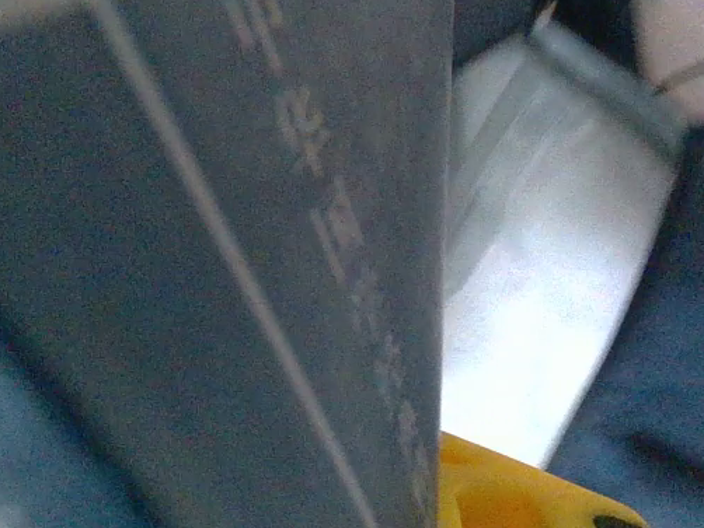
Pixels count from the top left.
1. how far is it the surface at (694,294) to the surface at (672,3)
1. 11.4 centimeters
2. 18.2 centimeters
2
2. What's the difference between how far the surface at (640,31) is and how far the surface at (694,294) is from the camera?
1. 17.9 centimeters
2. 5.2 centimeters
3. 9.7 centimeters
3
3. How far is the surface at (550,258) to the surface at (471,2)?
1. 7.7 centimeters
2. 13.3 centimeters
2
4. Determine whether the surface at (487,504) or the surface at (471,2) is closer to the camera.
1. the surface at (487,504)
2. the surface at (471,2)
1
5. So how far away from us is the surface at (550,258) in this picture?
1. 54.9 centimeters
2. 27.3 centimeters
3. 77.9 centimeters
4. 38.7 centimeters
2
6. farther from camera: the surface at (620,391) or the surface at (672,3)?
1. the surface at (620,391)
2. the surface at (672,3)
2
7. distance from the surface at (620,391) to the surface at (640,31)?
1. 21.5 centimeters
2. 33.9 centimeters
1
